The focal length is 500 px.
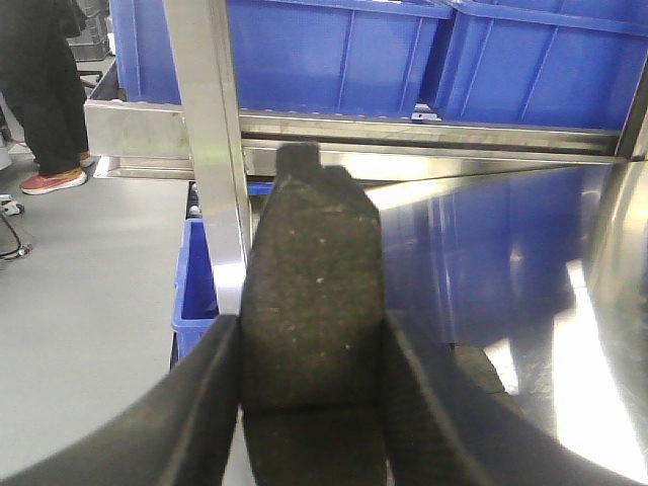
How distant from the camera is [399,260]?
543mm

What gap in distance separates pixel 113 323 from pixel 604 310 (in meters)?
1.406

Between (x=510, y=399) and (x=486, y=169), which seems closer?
(x=510, y=399)

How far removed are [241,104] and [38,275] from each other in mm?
1350

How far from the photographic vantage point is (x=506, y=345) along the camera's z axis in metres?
0.437

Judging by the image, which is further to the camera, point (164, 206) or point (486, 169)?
point (164, 206)

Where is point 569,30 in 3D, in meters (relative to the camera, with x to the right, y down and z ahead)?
(0.358, -0.267, 0.711)

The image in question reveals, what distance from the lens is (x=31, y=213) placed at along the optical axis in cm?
208.4

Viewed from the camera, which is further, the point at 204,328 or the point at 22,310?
the point at 22,310

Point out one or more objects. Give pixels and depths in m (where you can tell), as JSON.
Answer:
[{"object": "small blue crate", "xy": [198, 290], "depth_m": 1.067}, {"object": "person", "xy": [41, 92]}]

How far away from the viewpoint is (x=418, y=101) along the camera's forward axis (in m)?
0.810

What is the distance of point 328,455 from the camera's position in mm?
113

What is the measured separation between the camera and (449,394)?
8.1cm

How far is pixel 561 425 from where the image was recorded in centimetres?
37.0

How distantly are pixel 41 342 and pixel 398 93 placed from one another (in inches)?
51.03

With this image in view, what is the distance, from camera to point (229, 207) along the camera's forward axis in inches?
26.12

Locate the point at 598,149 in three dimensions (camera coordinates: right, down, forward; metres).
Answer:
(0.431, -0.109, 0.768)

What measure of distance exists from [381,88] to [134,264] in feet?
4.298
